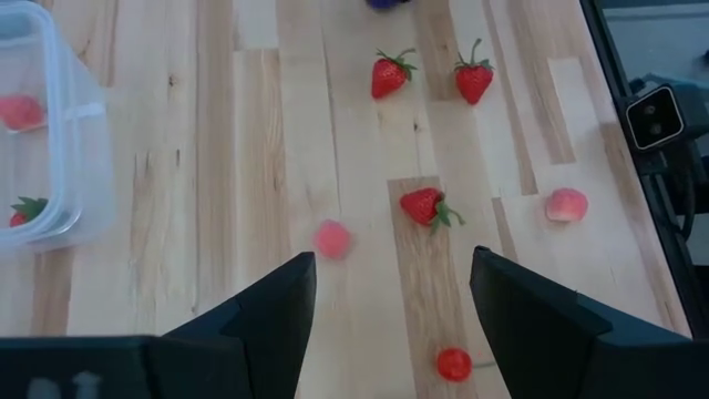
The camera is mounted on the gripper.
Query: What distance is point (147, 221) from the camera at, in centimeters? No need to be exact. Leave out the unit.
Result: 30
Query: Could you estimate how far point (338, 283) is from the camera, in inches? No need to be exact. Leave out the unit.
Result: 12
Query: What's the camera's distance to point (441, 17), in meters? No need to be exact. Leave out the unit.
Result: 0.37
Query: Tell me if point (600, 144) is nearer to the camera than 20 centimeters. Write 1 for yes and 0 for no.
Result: 0
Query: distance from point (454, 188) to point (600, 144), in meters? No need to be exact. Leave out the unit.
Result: 0.15
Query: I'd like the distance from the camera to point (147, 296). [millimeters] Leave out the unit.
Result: 284
